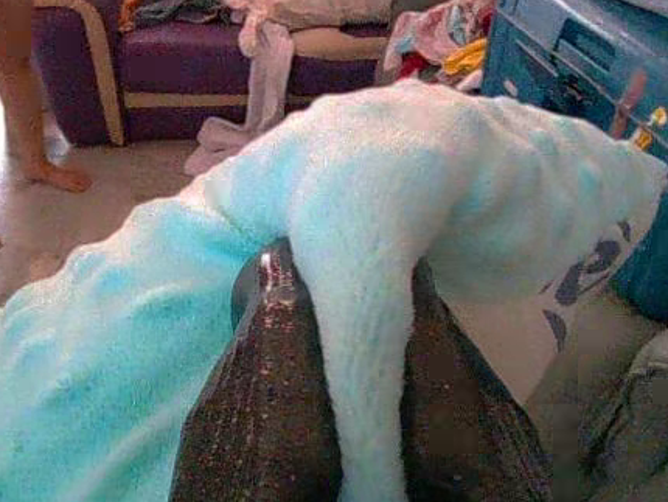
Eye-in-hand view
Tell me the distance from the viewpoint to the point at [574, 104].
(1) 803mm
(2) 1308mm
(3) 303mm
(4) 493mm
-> (1) 803mm
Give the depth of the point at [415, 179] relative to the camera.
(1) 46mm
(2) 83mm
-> (2) 83mm
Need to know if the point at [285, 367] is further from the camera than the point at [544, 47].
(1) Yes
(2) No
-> (2) No
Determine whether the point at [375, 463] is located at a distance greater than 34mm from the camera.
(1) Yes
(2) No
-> (1) Yes
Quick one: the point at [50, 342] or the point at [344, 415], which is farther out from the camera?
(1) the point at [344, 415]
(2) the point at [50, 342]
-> (2) the point at [50, 342]
